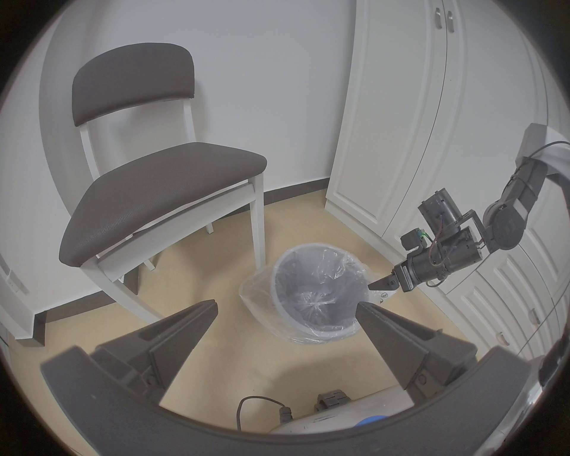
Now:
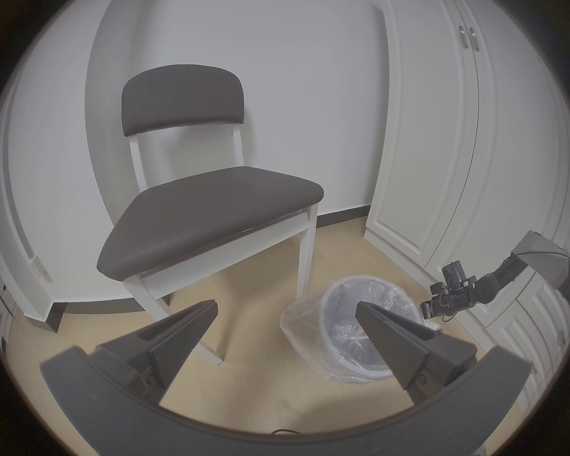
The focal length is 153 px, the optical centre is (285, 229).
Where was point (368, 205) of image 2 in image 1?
[327, 177]
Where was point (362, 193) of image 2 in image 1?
[322, 166]
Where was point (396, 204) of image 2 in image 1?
[353, 175]
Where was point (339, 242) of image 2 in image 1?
[299, 214]
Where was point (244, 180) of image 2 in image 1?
[191, 156]
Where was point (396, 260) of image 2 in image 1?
[355, 229]
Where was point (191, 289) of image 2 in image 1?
[157, 273]
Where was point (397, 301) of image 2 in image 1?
[349, 267]
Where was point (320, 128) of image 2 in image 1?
[277, 100]
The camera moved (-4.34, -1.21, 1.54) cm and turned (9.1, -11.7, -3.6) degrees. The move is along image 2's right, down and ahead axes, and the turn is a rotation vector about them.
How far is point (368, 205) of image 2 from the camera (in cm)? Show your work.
In image 1: (327, 177)
Lens distortion: too large to triangulate
Depth by eye ≈ 110.3 cm
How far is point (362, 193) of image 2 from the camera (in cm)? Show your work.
In image 1: (322, 166)
Lens distortion: small
With the camera's turn undone = (322, 166) rotated by (-9.1, 11.7, 3.6) degrees = (358, 193)
Parallax in x = 358 − 362 = -4 px, too small to triangulate
Depth by eye ≈ 100.5 cm
